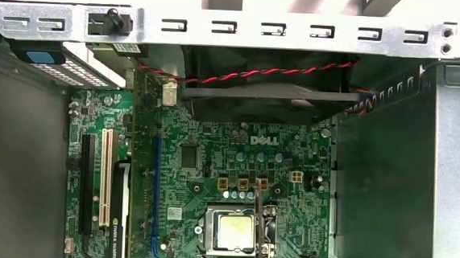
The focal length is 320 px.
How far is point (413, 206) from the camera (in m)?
0.18
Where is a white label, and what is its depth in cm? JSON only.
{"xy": [173, 211], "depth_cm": 29.6}
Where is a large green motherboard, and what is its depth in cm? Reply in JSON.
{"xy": [195, 174], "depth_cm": 29.7}
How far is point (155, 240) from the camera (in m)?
0.28
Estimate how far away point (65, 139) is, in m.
0.29
